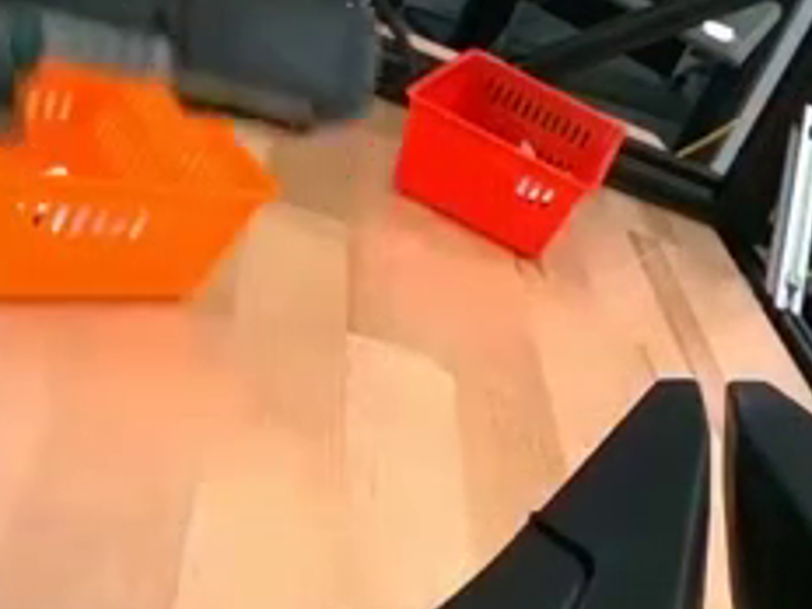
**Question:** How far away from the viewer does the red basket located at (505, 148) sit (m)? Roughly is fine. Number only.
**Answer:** 0.62

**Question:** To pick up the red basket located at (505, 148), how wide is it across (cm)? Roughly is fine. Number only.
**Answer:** 11

